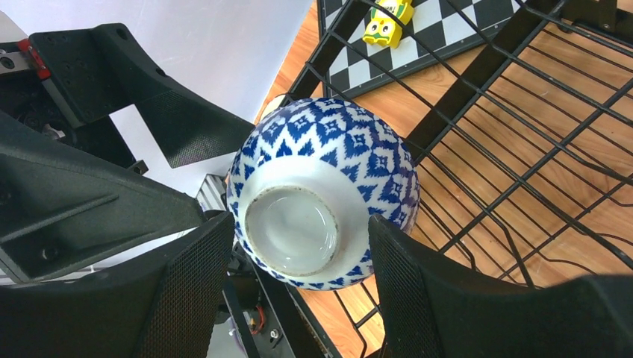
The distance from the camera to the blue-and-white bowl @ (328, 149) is 150 millimeters.
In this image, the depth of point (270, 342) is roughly 537 millimeters.
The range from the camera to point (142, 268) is 81 millimeters.
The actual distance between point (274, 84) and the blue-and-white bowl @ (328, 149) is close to 517 millimeters.
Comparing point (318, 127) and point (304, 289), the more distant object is point (304, 289).
